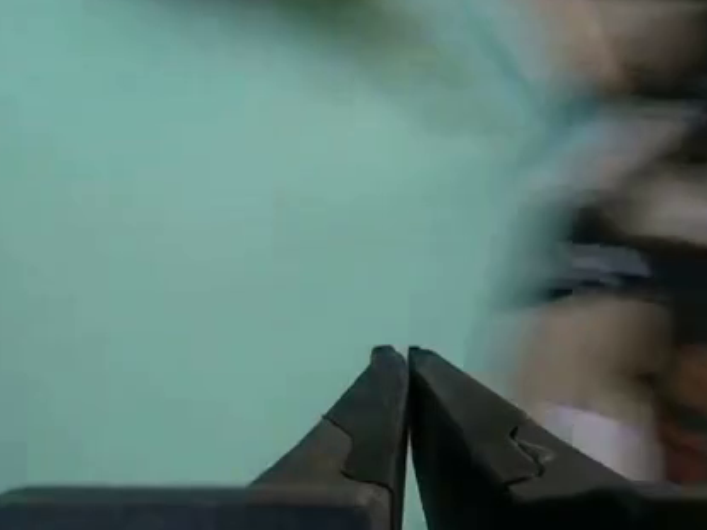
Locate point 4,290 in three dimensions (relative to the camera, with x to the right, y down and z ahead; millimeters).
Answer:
(-123, 9, 193)

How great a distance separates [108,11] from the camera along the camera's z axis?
244 mm

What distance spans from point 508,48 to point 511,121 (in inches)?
2.95

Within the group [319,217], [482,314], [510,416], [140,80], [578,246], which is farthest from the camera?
[578,246]

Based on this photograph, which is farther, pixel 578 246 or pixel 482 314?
pixel 578 246

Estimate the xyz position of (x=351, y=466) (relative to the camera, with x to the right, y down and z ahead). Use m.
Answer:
(0.000, 0.023, 0.061)

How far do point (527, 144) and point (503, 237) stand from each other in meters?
0.108

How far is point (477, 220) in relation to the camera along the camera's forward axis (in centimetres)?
40.0

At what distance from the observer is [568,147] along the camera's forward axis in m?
0.531

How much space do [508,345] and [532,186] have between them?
150 mm

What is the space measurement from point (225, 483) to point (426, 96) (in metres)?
0.286

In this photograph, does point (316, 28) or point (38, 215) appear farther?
point (316, 28)

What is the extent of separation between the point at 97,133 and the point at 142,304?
7.3 centimetres

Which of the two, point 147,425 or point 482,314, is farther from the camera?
point 482,314

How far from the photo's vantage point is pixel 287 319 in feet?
0.888

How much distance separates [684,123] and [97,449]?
60.3cm

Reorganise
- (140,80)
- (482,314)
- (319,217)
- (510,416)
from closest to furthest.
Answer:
(510,416), (140,80), (319,217), (482,314)

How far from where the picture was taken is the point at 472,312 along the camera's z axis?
37.3 centimetres

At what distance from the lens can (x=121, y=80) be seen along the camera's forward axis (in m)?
0.240

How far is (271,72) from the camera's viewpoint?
299 mm

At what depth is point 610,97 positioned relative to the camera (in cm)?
61.4

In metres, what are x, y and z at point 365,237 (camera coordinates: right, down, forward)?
(0.007, -0.016, 0.320)

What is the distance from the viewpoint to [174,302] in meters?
0.234
